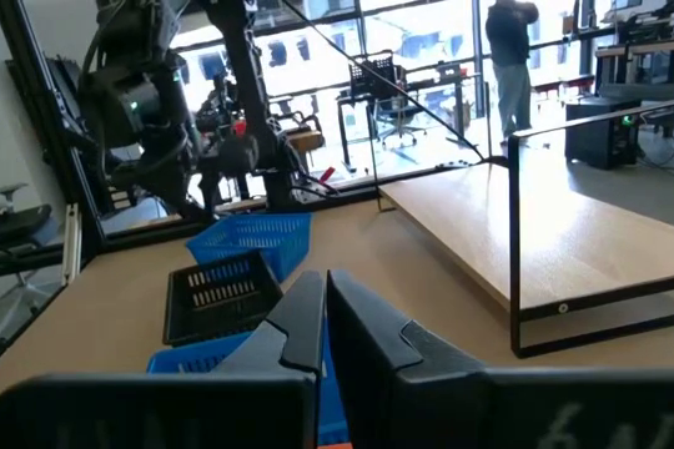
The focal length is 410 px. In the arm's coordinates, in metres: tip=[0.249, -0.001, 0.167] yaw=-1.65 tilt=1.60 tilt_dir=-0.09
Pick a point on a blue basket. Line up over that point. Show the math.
Blue basket: pixel (197, 357)
Spot straight below the gripper: below the picture
Offset right in the picture ≈ -0.115 m
Offset up in the picture ≈ 0.173 m
Picture right, in the arm's axes = (cos(yaw), sin(yaw)) = (cos(-1.65), sin(-1.65)) = (-0.079, -0.997)
Picture up, in the arm's axes = (-sin(yaw), cos(yaw)) = (0.997, -0.079)
Move = offset right * picture right + offset up * picture up = -0.115 * (-0.079, -0.997) + 0.173 * (0.997, -0.079) = (0.182, 0.101) m
Goal = tip + move = (0.249, -0.001) + (0.182, 0.101) = (0.431, 0.100) m
Distance to move = sqrt(0.182^2 + 0.101^2) = 0.208 m
Already lined up (within 0.02 m)? 0.208 >= 0.02, so no
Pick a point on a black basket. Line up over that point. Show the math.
Black basket: pixel (225, 292)
Spot straight below the gripper: below the picture
Offset right in the picture ≈ -0.132 m
Offset up in the picture ≈ 0.352 m
Picture right, in the arm's axes = (cos(yaw), sin(yaw)) = (cos(-1.65), sin(-1.65)) = (-0.079, -0.997)
Picture up, in the arm's axes = (-sin(yaw), cos(yaw)) = (0.997, -0.079)
Move = offset right * picture right + offset up * picture up = -0.132 * (-0.079, -0.997) + 0.352 * (0.997, -0.079) = (0.361, 0.104) m
Goal = tip + move = (0.249, -0.001) + (0.361, 0.104) = (0.610, 0.103) m
Distance to move = sqrt(0.361^2 + 0.104^2) = 0.376 m
Already lined up (within 0.02 m)? 0.376 >= 0.02, so no
